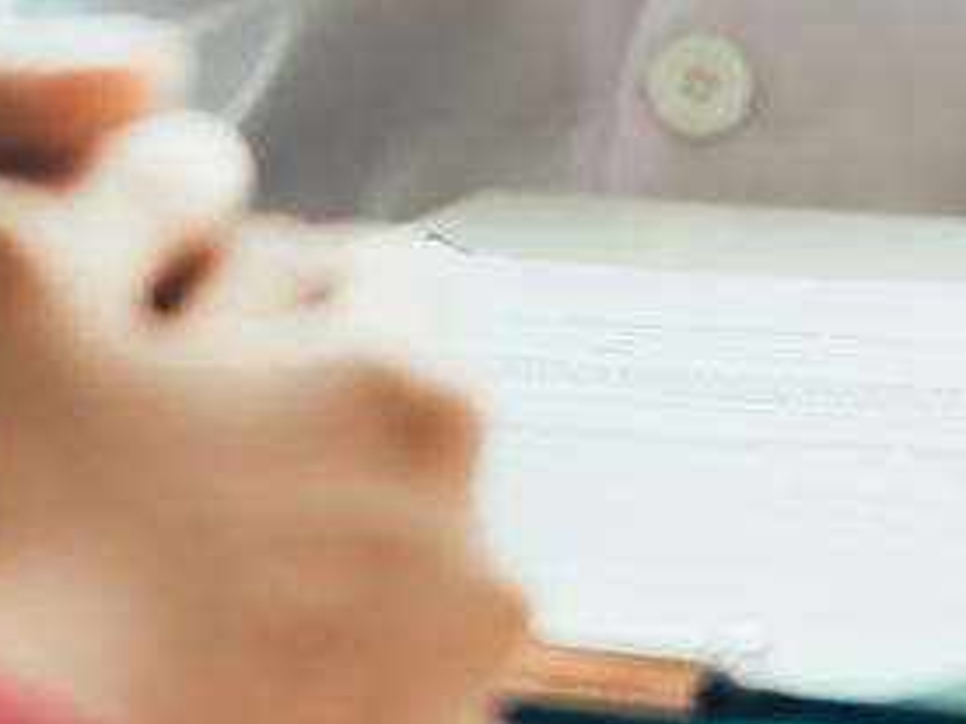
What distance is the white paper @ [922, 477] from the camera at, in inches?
35.3 in
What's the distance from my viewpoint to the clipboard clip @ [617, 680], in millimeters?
807 mm
